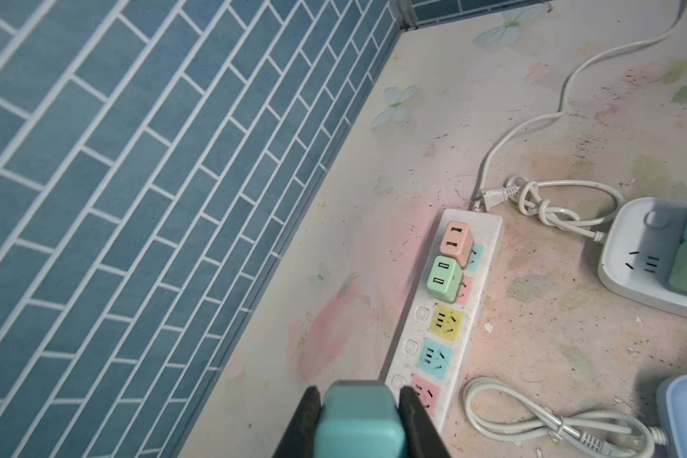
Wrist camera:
Input: Grasp planning: width of the pink plug located at [455, 238]? Roughly is fine.
Output: I'd estimate 38 mm.
Input: Estimate depth: the long strip. Roughly is fine.
Output: Looks like 350 mm.
Input: Tell me how far into the scene the teal plug located at [358, 422] sits, measured from the camera. Roughly is fine.
Output: The depth is 72 mm.
Input: Find the depth of the pink plug located at [455, 238]. Roughly is fine.
Output: Depth: 327 mm.
Input: From this vantage point, how far off is the green plug located at [444, 278]? Roughly is fine.
Output: Roughly 316 mm.
Input: What's the straight distance from the green plug located at [444, 278] over to the teal plug located at [358, 422]? Roughly is fine.
Output: Best guess: 263 mm.
